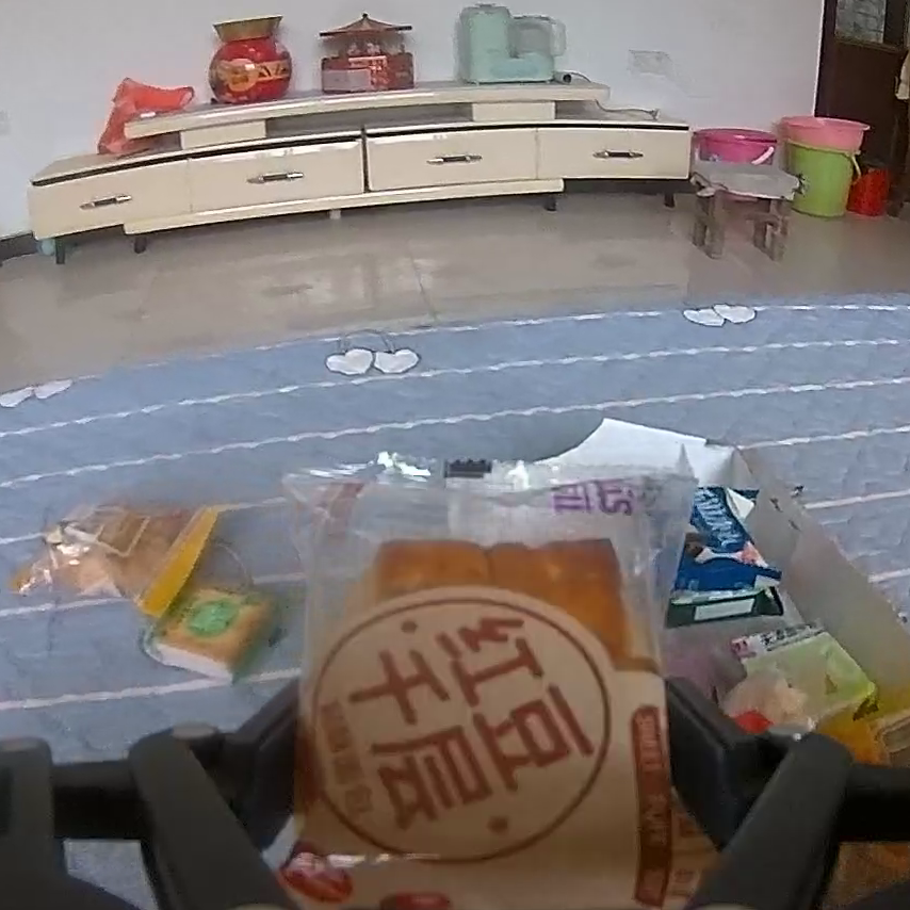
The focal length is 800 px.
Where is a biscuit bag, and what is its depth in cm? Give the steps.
Position in the image: (484, 749)
Edges: (301, 701), (661, 684)
Size in the image = √((661 - 301)² + (701 - 684)²) = 360 px
Real size ≈ 5.0 cm
Depth = focal length · real size / size in the image = 800 · 5.0 / 360 = 11.1 cm
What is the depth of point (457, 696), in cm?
10.7
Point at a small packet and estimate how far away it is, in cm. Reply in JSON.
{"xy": [123, 552], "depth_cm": 33.3}
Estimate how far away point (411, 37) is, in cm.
228.2
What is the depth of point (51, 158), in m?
2.234
